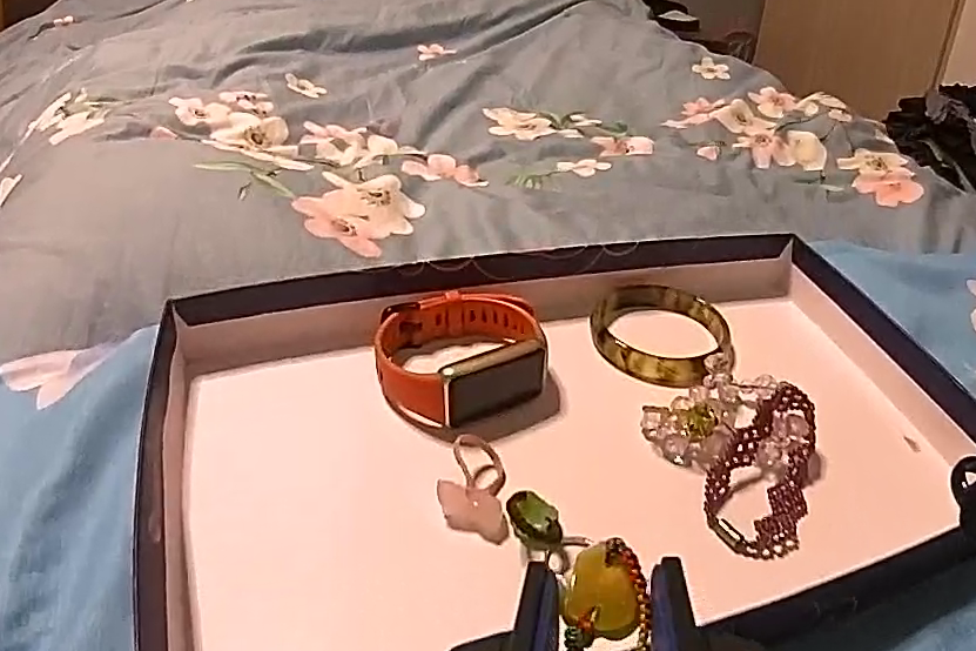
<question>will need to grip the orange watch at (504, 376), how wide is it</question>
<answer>roughly 6.3 centimeters</answer>
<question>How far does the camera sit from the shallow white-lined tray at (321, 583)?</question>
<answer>roughly 20.0 centimeters</answer>
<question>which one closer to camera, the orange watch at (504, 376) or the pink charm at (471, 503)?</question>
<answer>the pink charm</answer>
